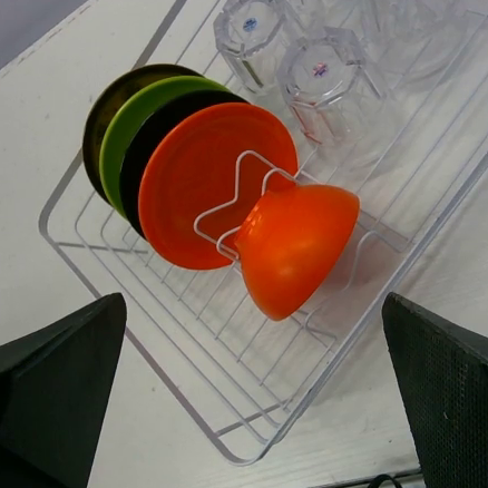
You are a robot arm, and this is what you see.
With the gripper as reference, the lime green plate at column 155, row 95 sits to the left.
Seen from the wrist camera, the bowl at column 294, row 234 is offset from the fingertips by 1.1 inches to the right.
Taken left-right from the claw, the orange plate at column 191, row 172 is located 2.0 inches to the left.
Measured from the camera, the bowl at column 294, row 234 is 11.5 inches away.
